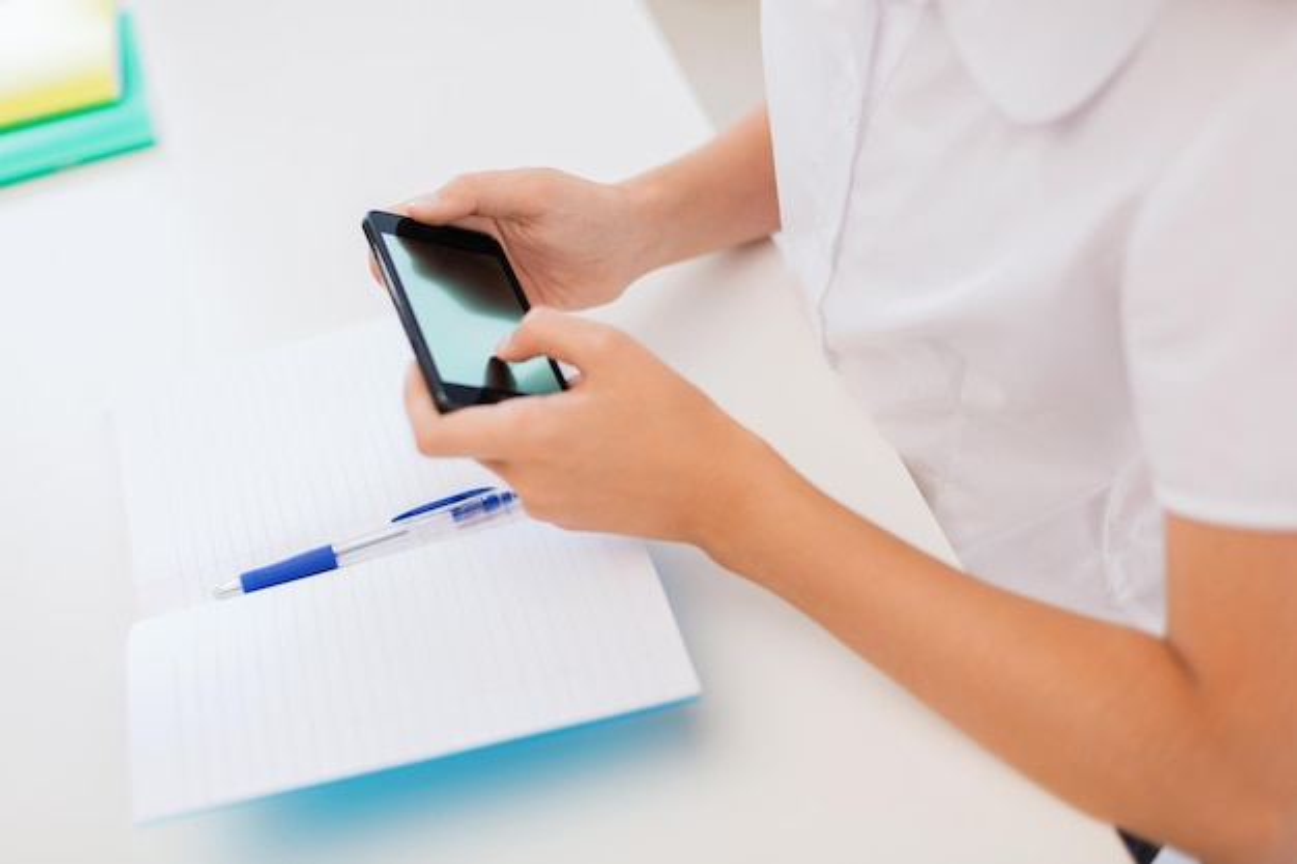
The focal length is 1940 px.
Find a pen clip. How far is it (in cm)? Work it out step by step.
Location: (442, 504)
Endpoints: (392, 521), (494, 487)
Size in the image = sqrt((494 - 392)^2 + (521 - 487)^2) = 108 px
Physical size: about 4.5 cm
Depth = focal length * physical size / size in the image = 1940 * 4.5 / 108 = 80.8 cm
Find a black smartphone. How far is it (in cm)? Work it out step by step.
Location: (456, 309)
Endpoints: (392, 214), (512, 396)
Size in the image = sqrt((512 - 392)^2 + (396 - 214)^2) = 218 px
Physical size: about 9.1 cm
Depth = focal length * physical size / size in the image = 1940 * 9.1 / 218 = 81.0 cm
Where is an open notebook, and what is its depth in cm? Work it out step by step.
Location: (361, 618)
Endpoints: (133, 531), (697, 688)
Size in the image = sqrt((697 - 133)^2 + (688 - 531)^2) = 585 px
Physical size: about 23.5 cm
Depth = focal length * physical size / size in the image = 1940 * 23.5 / 585 = 77.9 cm
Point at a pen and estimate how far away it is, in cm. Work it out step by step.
Location: (380, 539)
Endpoints: (214, 593), (514, 494)
Size in the image = sqrt((514 - 214)^2 + (593 - 494)^2) = 316 px
Physical size: about 13.3 cm
Depth = focal length * physical size / size in the image = 1940 * 13.3 / 316 = 81.7 cm
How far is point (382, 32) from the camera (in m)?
1.093
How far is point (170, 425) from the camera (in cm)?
86.5
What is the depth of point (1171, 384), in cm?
68.5
